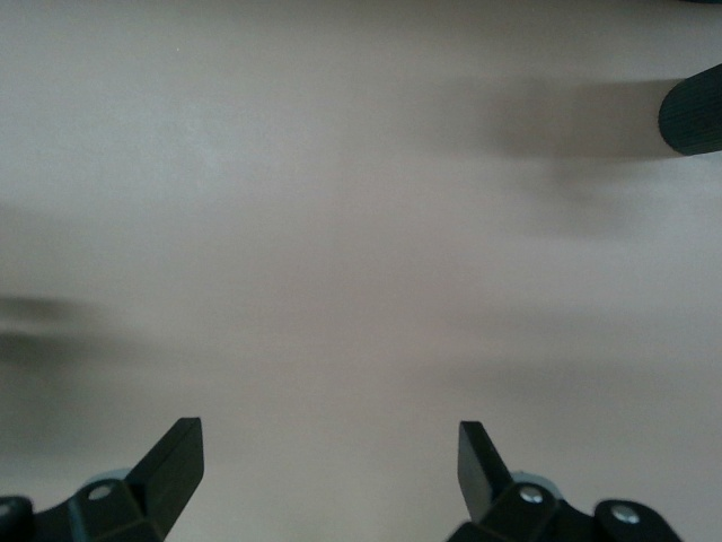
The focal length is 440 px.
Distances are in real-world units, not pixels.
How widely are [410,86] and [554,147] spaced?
20.0 cm

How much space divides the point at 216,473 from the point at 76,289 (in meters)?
0.329

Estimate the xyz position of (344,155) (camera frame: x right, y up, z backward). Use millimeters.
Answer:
(-25, 151, -563)

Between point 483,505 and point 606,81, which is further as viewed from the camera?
point 606,81

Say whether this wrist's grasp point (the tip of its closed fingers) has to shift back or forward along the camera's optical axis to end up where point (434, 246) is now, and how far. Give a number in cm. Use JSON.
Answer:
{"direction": "forward", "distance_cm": 41.4}

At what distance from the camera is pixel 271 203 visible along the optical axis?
0.575 m

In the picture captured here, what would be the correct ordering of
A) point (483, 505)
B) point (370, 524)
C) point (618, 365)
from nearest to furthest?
1. point (483, 505)
2. point (618, 365)
3. point (370, 524)

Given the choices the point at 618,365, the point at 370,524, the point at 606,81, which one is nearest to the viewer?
the point at 606,81

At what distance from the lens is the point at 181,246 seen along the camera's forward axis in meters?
0.587

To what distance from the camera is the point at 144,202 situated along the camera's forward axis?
1.899 feet

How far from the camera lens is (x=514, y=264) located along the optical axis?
57.9 cm

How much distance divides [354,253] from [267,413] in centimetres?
26.1

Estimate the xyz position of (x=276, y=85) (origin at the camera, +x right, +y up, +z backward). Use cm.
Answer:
(-11.0, 23.8, -55.2)

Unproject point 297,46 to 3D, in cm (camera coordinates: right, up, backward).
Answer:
(-8.4, 28.3, -54.4)

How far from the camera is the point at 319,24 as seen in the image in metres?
0.539

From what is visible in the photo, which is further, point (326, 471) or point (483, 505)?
point (326, 471)

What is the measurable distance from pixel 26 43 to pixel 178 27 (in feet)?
0.645

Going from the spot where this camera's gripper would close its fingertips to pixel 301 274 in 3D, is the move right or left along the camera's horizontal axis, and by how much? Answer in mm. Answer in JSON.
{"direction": "left", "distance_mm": 73}

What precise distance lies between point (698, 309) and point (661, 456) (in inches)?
8.50

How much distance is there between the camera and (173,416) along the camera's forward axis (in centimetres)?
62.5

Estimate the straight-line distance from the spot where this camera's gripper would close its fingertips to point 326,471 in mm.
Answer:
523

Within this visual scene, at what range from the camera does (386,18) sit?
0.536 metres

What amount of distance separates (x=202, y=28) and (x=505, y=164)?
0.420 meters

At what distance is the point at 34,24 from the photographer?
54.8 centimetres

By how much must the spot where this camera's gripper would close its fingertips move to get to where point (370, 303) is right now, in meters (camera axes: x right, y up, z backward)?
(0.020, 0.019, -0.428)

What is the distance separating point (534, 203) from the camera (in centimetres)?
56.6

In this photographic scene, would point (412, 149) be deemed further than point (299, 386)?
No
